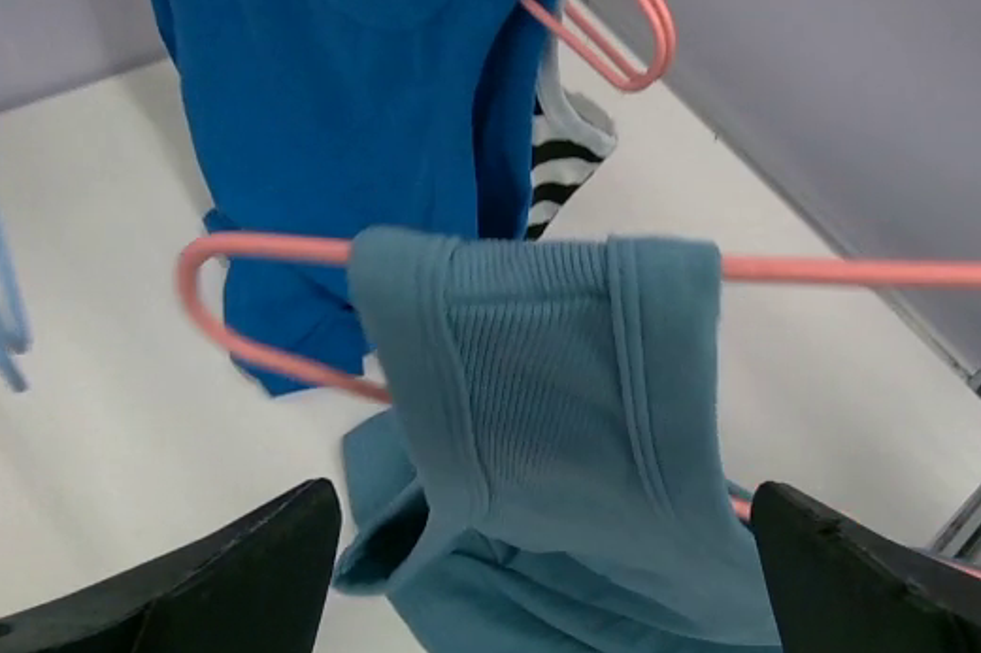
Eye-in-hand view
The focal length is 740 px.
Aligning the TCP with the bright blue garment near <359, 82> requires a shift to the left.
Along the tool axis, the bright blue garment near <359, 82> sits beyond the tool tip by 29.9 centimeters.
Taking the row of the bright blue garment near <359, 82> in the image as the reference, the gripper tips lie below it.
